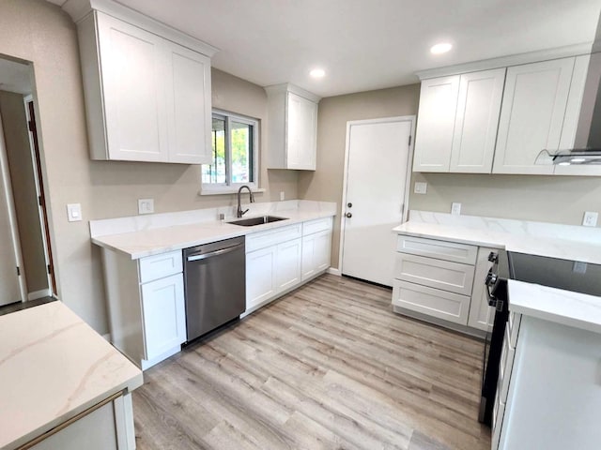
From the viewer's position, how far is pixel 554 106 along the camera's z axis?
7.57 feet

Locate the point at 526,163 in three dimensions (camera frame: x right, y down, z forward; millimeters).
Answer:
(1939, -528, 2457)

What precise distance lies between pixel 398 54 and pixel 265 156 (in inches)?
71.4

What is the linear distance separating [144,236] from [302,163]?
7.14ft

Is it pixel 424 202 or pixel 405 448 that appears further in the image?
pixel 424 202

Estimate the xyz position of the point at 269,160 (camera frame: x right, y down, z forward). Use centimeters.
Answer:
(-38, -81, 359)

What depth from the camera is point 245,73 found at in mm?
3018

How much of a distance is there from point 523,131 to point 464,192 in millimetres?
742

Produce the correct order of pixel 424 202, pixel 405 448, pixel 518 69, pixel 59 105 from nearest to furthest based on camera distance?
pixel 405 448, pixel 59 105, pixel 518 69, pixel 424 202

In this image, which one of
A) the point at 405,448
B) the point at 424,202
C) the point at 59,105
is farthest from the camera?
the point at 424,202

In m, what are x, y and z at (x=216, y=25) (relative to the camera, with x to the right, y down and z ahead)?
(-0.61, -1.44, 2.07)

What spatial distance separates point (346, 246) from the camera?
12.9 feet

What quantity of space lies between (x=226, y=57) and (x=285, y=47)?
1.98ft

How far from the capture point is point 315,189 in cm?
409

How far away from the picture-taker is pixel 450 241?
101 inches

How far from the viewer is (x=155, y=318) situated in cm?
201

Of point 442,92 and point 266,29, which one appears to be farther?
point 442,92

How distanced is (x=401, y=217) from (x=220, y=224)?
2112mm

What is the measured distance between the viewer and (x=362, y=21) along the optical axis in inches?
77.0

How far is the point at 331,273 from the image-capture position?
4.15m

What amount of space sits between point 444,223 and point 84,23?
11.5 feet

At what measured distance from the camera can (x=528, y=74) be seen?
2375 mm

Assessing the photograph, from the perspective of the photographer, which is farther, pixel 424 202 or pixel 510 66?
pixel 424 202
